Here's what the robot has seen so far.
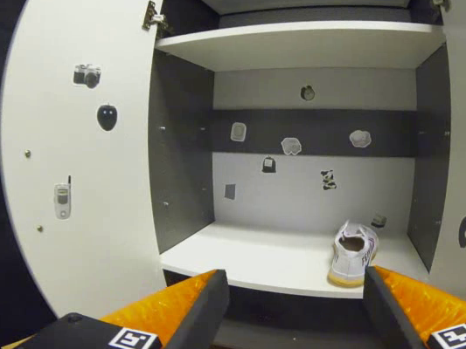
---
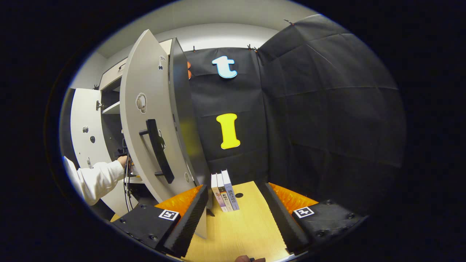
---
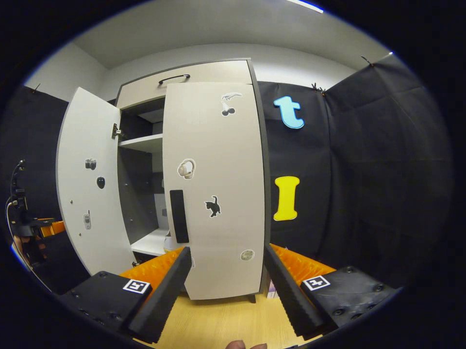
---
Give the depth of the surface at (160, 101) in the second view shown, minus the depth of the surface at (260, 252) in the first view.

-0.271 m

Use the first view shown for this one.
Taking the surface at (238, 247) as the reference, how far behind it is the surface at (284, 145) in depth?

About 0.092 m

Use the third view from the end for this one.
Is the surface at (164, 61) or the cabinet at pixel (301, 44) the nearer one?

The cabinet at pixel (301, 44)

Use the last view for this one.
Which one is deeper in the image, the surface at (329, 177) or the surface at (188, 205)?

The surface at (329, 177)

